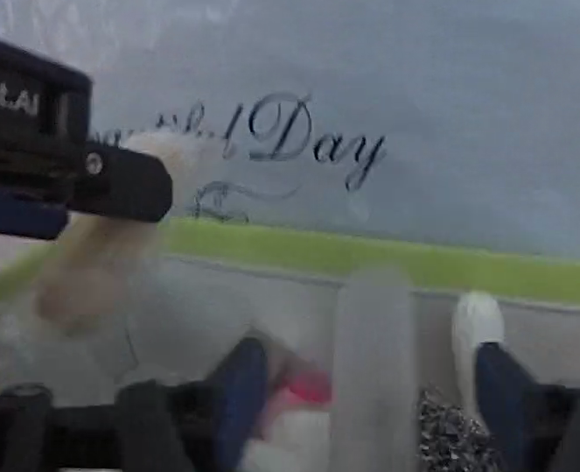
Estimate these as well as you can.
Prompt: Which one's nearer, the spot at 242,320 or the spot at 393,212?
Response: The spot at 393,212.

Prompt: Distance from camera to the spot at 387,100: does it exceed 4 inches?
Response: Yes.

Prompt: Work out how far the spot at 314,214 is from the camera's viewpoint. A rough figure will do.
Response: Roughly 10 inches.

